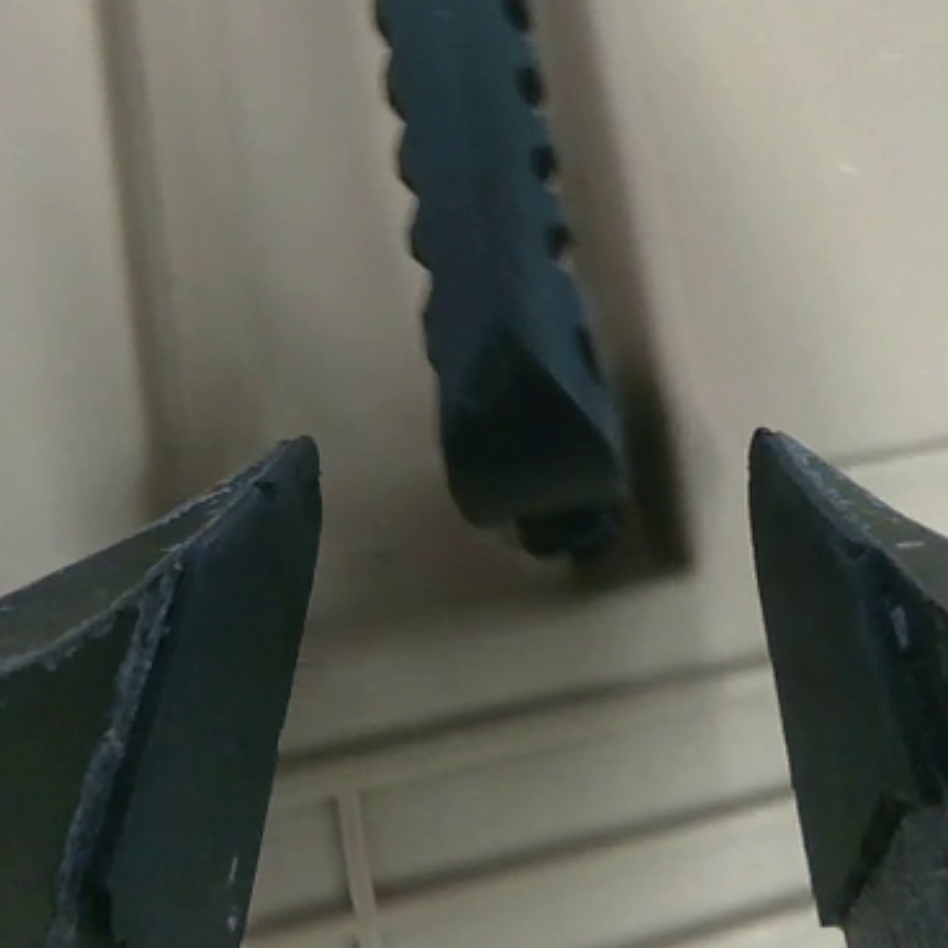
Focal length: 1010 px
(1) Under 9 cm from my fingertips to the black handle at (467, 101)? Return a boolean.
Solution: True
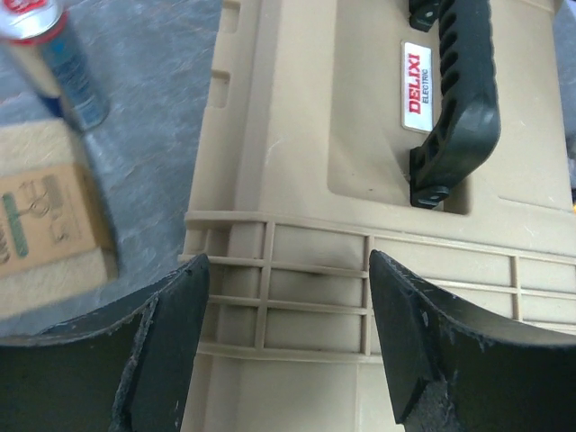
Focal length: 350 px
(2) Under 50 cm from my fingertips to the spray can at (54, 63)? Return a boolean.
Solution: True
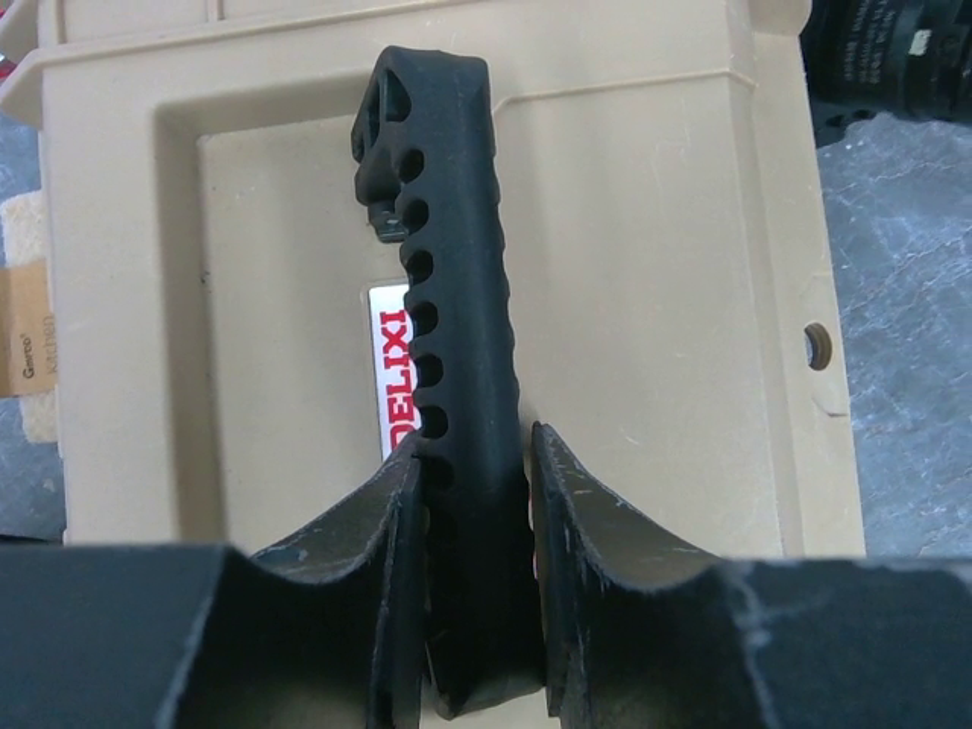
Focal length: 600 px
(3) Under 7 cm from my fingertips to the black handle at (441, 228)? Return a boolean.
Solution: True
